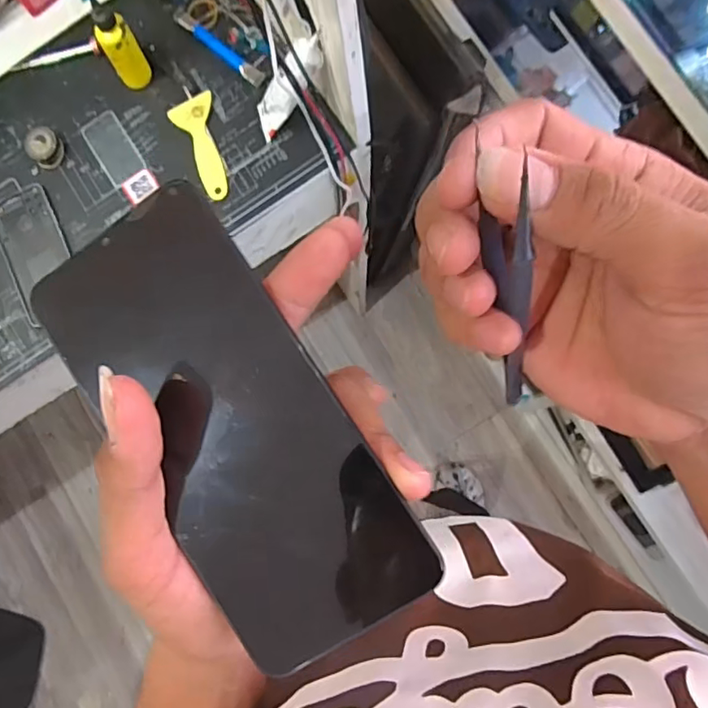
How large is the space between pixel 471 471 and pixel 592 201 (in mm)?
1254

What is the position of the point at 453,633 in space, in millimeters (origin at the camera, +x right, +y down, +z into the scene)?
(46, 135, 252)

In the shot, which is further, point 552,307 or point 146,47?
point 146,47

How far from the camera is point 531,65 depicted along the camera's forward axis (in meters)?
1.121

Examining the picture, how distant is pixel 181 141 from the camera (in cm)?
65.0

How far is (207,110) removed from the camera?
64.9 centimetres

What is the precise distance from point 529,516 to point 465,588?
3.728ft

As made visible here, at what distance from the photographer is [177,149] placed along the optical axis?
2.129 ft

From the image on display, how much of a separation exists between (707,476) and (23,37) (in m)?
0.826

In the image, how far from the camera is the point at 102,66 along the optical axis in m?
0.662

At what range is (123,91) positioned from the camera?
658 mm

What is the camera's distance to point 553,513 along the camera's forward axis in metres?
1.327

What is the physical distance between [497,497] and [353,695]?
1.212 meters

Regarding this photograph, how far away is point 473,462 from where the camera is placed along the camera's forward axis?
135.7 centimetres

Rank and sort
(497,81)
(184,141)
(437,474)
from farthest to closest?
(437,474), (497,81), (184,141)

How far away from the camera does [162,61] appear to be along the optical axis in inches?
25.95

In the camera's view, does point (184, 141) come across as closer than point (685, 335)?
No

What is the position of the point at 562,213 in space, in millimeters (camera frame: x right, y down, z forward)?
(56, -37, 161)

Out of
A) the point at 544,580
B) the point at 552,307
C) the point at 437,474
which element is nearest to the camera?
the point at 552,307

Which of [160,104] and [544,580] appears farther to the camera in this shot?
[160,104]

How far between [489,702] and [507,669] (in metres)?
0.021

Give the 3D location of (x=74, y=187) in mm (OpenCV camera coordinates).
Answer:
(-336, -194, 643)

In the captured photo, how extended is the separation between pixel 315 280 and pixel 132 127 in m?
0.588
